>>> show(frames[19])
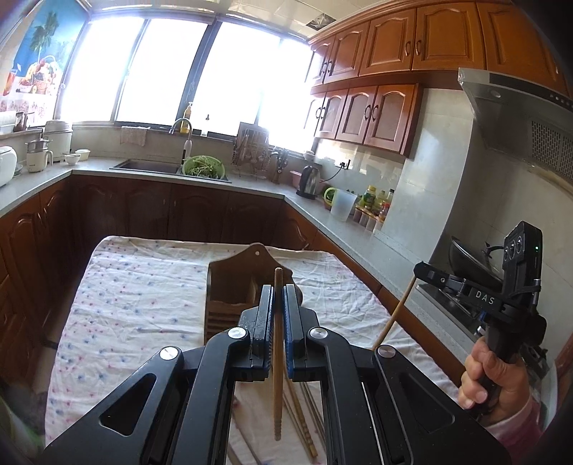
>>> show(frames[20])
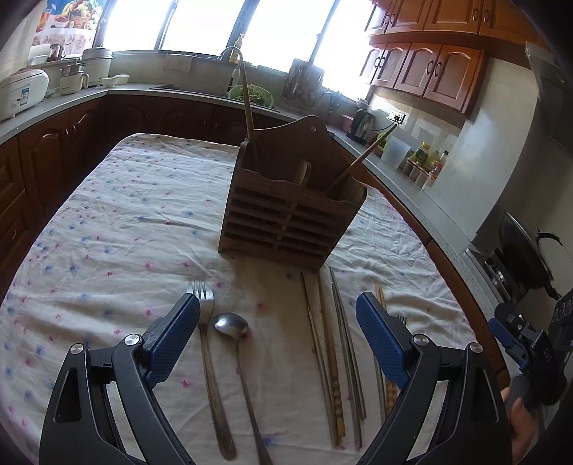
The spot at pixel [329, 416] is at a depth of 15.2 cm.
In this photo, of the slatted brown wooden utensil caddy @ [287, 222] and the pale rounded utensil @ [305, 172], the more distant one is the slatted brown wooden utensil caddy.
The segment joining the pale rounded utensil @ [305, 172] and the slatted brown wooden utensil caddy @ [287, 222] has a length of 6.2 cm.
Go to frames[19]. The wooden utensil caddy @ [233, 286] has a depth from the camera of 35.6 cm.
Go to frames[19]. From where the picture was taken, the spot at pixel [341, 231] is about 100.3 cm away.
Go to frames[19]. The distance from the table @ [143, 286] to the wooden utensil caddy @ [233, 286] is 22.9 cm.
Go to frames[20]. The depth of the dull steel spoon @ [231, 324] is 20.0 cm.
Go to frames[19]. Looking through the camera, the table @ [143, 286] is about 41.5 cm away.
